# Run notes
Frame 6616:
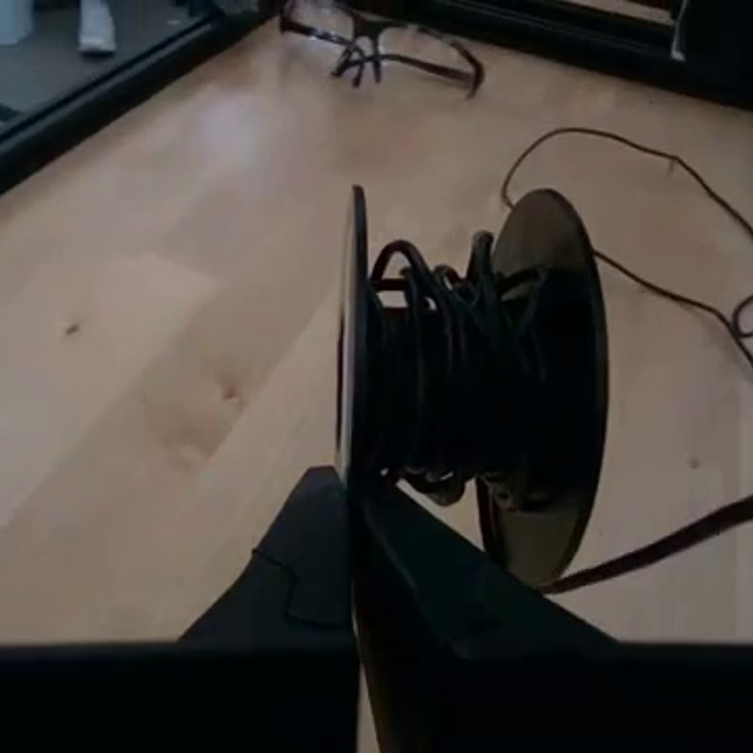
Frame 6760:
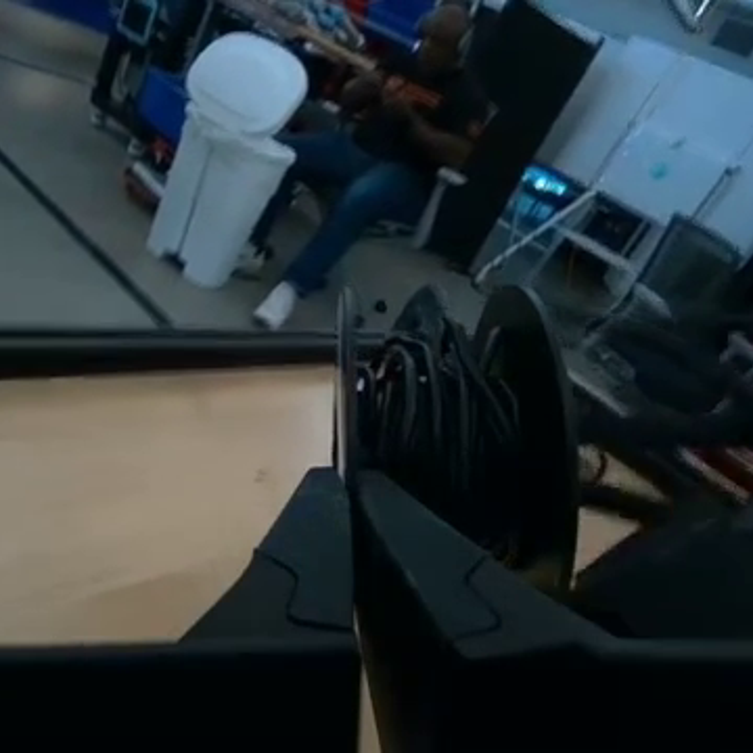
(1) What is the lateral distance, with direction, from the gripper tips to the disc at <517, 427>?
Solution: 32 mm right
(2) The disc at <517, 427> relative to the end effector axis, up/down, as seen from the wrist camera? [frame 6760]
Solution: 4 mm up
